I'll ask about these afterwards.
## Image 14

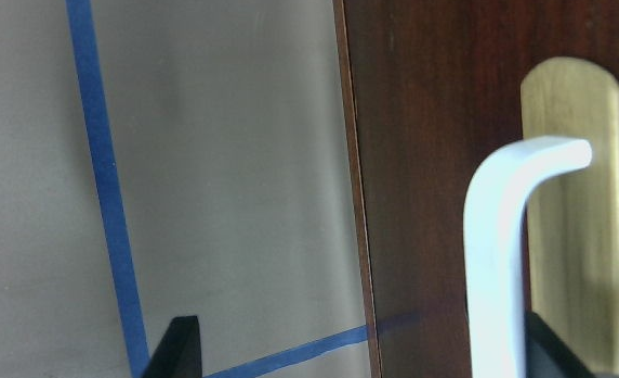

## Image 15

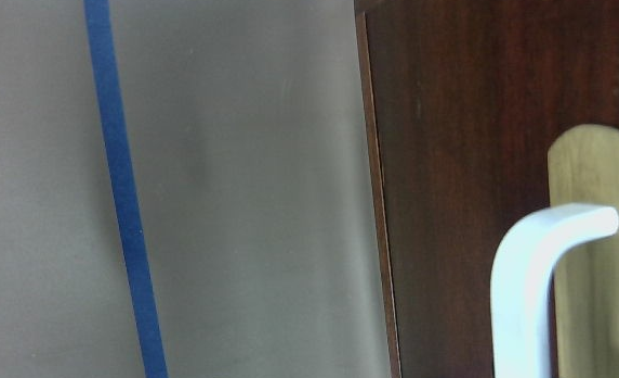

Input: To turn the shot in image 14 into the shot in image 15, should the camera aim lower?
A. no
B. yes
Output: A
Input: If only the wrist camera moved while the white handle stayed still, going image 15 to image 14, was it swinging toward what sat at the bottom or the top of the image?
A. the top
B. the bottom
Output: B
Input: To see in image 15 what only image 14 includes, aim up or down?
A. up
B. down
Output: B
